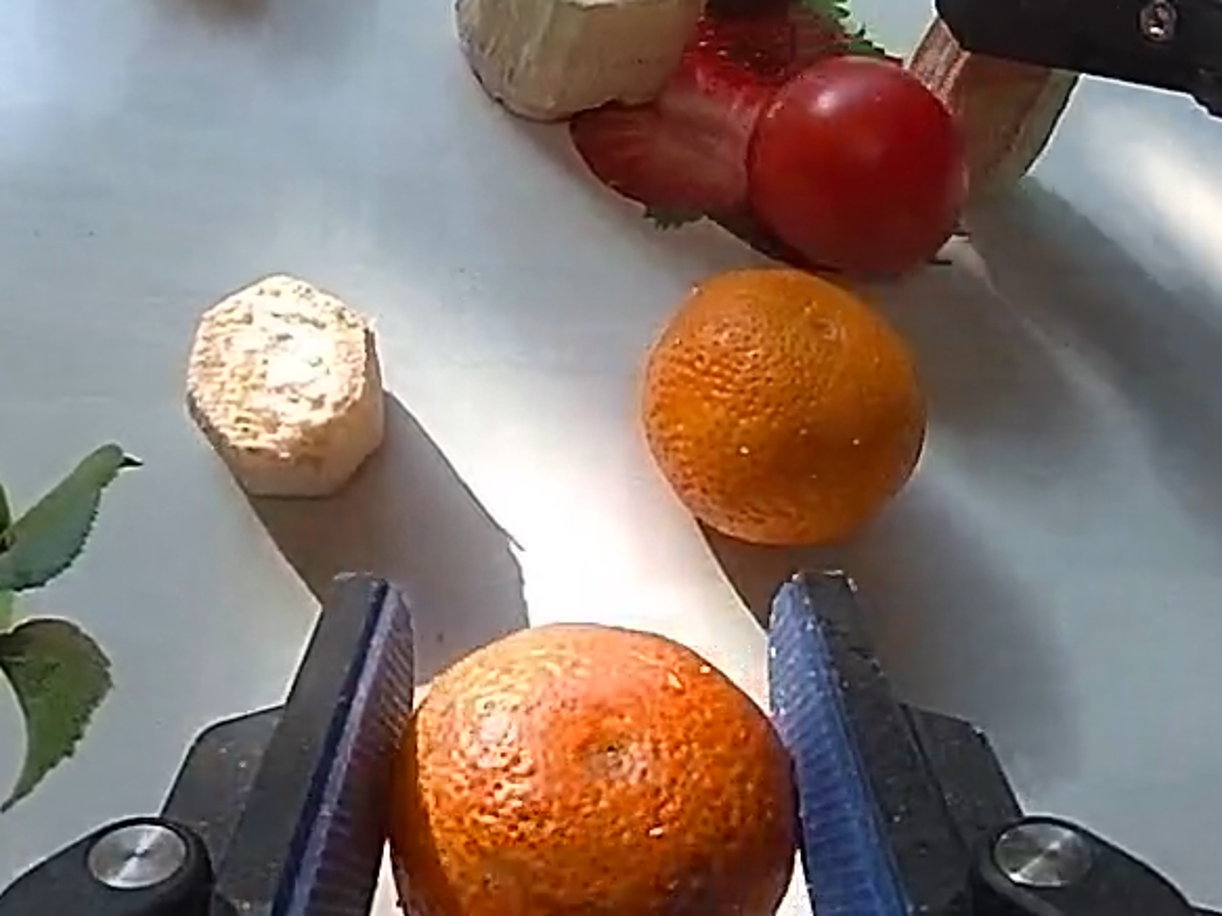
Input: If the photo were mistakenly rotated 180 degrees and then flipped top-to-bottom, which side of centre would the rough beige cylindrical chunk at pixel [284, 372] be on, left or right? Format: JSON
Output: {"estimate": "right"}
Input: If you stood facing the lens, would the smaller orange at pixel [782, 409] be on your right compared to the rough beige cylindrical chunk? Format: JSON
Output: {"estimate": "no"}
